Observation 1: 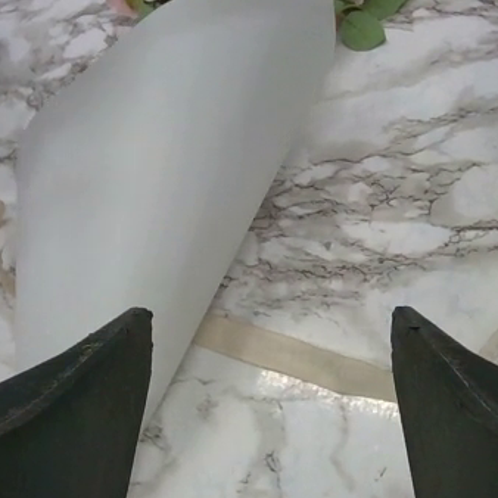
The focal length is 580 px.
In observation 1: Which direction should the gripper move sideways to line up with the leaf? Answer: right
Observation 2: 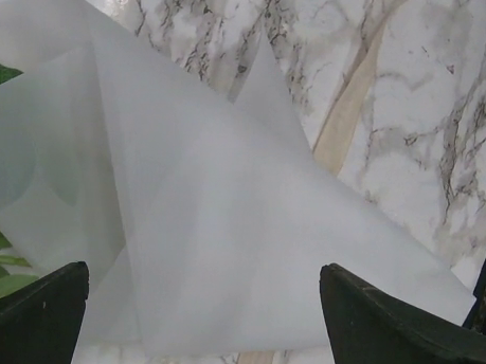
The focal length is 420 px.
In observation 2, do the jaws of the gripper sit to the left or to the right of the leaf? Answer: right
